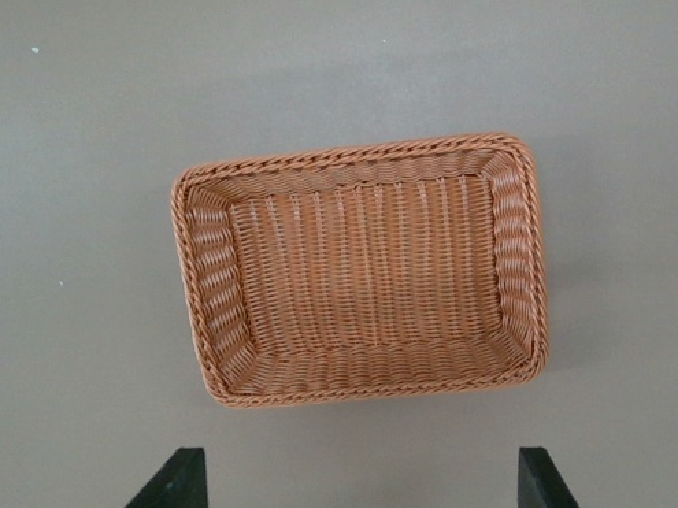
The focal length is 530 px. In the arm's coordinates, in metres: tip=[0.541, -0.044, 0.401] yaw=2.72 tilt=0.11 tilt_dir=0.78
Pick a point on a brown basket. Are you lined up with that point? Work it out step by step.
Brown basket: at (366, 155)
Spot straight below the gripper: (402, 246)
Error right in the image ≈ -0.031 m
Error up in the image ≈ 0.094 m
Image right, in the arm's axes = (cos(yaw), sin(yaw)) = (cos(2.72), sin(2.72)) = (-0.912, 0.409)
Image up, in the arm's axes = (-sin(yaw), cos(yaw)) = (-0.409, -0.912)
Move = error right · image right + error up · image up = -0.031 · (-0.912, 0.409) + 0.094 · (-0.409, -0.912) = (-0.010, -0.098) m
New position = tip + move = (0.541, -0.044) + (-0.010, -0.098) = (0.531, -0.142) m
Length of the move = √((-0.010)² + (-0.098)²) = 0.099 m
Lined up (within 0.02 m)? 0.099 ≥ 0.02, so no
